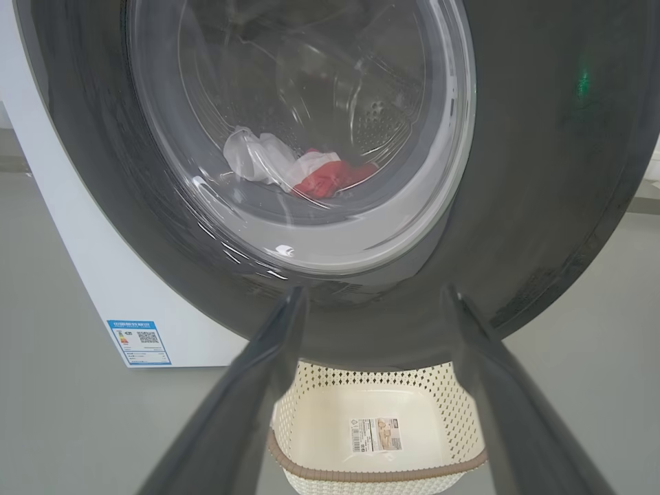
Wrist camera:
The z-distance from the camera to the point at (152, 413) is 560 mm.
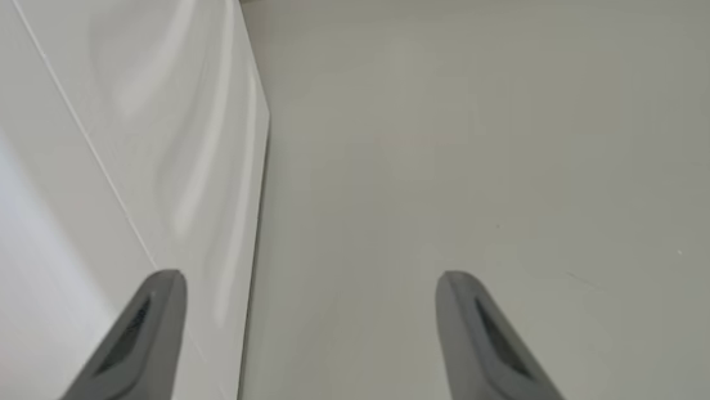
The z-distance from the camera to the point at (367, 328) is 542 mm.
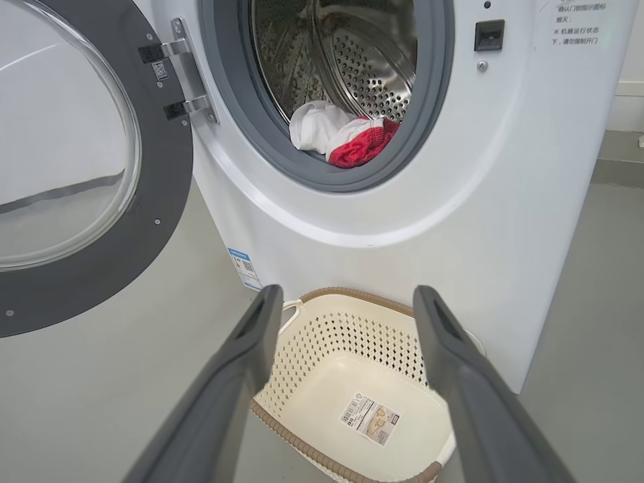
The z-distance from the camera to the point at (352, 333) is 569 mm.
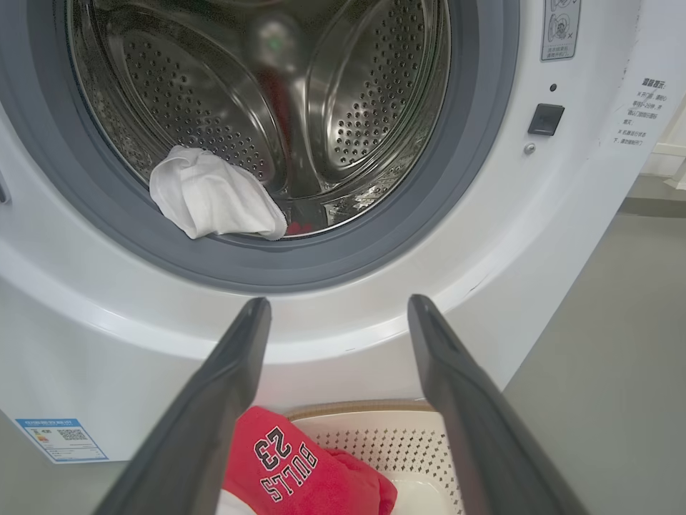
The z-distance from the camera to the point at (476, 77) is 243 mm.
